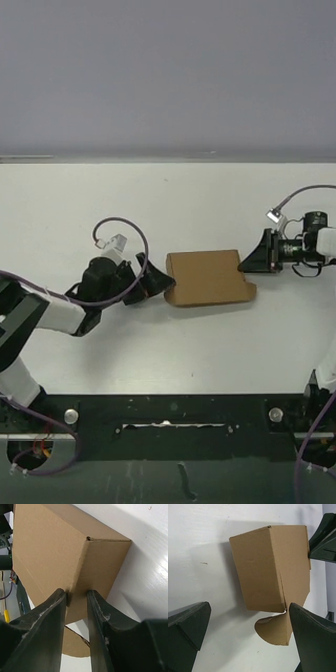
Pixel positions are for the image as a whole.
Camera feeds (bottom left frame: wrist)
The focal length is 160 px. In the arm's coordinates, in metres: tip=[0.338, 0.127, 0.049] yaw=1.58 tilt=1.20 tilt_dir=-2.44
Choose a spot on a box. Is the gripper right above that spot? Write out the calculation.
Box: at (48, 544)
Going straight down, the gripper lands at: (79, 595)
Gap right in the picture ~ -0.036 m
Gap up in the picture ~ 0.049 m
Picture right, in the arm's axes = (cos(yaw), sin(yaw)) = (cos(1.58), sin(1.58)) = (-0.009, 1.000)
Picture up, in the arm's axes = (-sin(yaw), cos(yaw)) = (-1.000, -0.009)
Move = gap right * picture right + gap up * picture up = -0.036 * (-0.009, 1.000) + 0.049 * (-1.000, -0.009) = (-0.049, -0.036) m
Goal = tip + move = (0.338, 0.127) + (-0.049, -0.036) = (0.289, 0.091) m
Distance to move = sqrt((-0.049)**2 + (-0.036)**2) = 0.061 m
Lined up (within 0.02 m)? 0.061 >= 0.02, so no
